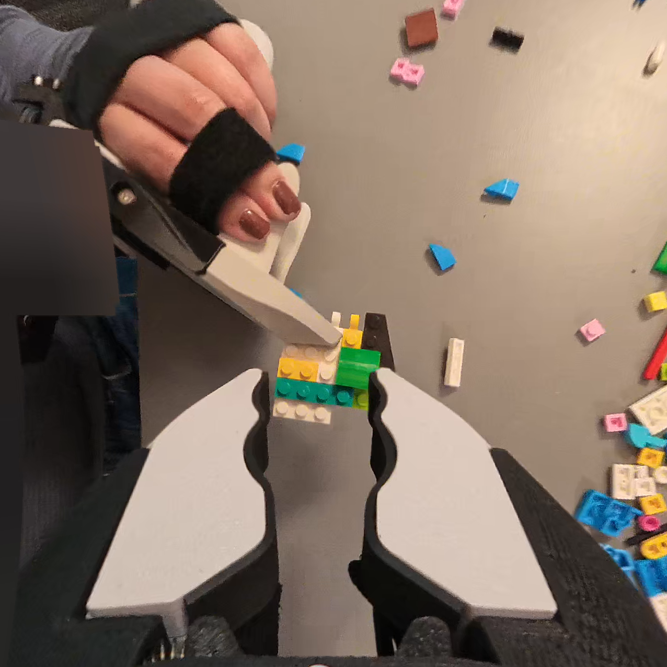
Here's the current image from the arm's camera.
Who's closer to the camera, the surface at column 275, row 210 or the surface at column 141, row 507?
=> surface at column 141, row 507
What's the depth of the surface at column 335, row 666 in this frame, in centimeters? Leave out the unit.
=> 4.6
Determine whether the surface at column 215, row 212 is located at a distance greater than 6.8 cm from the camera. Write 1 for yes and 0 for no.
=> 1
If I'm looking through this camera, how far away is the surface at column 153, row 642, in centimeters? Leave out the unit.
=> 5.3
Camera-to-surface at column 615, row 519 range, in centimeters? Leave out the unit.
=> 18.9
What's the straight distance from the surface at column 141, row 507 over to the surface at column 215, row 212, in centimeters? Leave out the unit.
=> 11.7
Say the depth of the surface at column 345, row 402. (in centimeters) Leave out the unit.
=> 16.5
